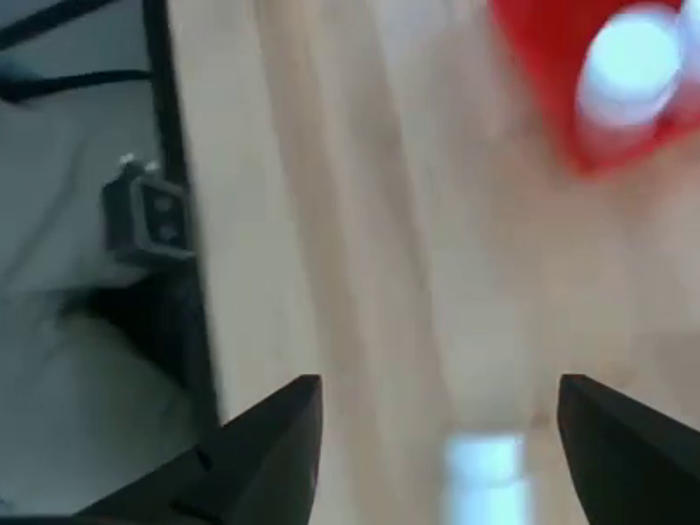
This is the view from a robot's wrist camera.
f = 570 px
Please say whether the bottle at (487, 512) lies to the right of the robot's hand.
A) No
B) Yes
B) Yes
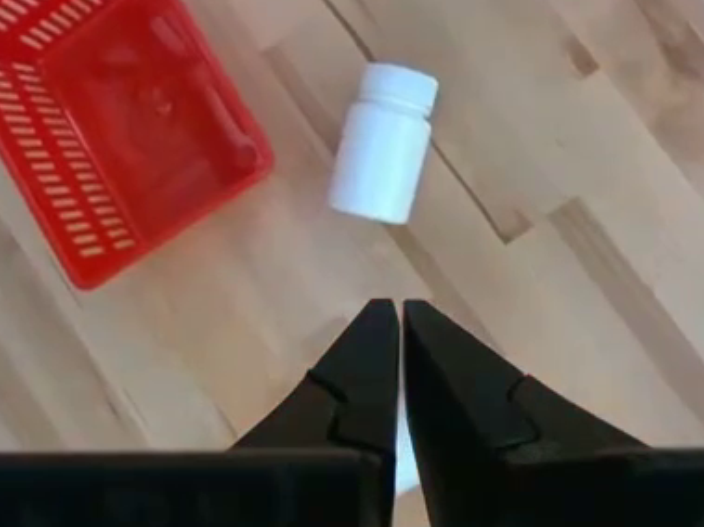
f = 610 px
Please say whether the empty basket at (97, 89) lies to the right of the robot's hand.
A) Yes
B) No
B) No
